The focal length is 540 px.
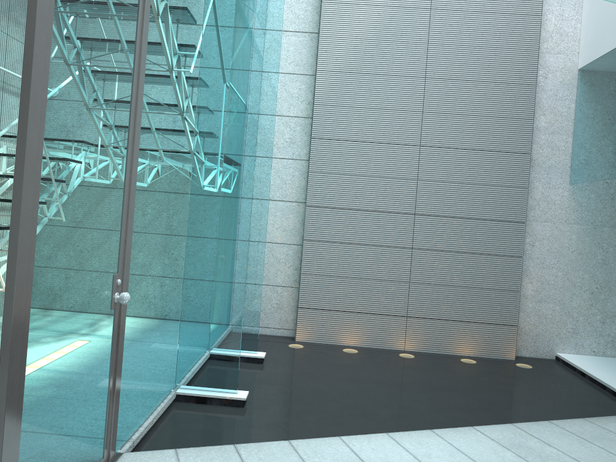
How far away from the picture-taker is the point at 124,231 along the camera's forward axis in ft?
7.41

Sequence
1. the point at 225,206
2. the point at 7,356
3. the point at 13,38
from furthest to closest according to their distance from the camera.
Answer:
the point at 13,38 > the point at 225,206 > the point at 7,356

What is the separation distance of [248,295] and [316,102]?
1896 mm

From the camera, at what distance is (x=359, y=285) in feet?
16.3

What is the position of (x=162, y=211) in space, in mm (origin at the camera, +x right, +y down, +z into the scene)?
(-739, -101, 2753)

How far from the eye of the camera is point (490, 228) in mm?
4910

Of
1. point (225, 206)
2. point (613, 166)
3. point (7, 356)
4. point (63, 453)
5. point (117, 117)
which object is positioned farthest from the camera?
point (613, 166)

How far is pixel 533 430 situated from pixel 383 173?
2537mm

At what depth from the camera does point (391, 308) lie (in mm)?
4952

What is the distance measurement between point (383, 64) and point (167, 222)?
2.90 m

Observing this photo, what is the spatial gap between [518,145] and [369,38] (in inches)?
65.4

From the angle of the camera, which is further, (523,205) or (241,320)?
(523,205)

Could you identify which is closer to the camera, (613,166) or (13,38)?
(613,166)

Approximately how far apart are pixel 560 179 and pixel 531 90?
88cm

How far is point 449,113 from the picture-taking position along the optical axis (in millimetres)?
4897

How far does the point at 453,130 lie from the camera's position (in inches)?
193

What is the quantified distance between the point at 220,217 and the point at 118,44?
4.58ft

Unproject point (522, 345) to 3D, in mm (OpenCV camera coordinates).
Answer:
(1997, 1070, 5110)

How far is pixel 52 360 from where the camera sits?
175 centimetres

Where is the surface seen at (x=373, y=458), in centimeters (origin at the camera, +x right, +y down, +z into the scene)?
(30, 106, 256)

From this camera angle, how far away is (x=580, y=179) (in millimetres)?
4837

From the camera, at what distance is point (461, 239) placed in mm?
4910

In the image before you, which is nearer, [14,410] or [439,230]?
[14,410]
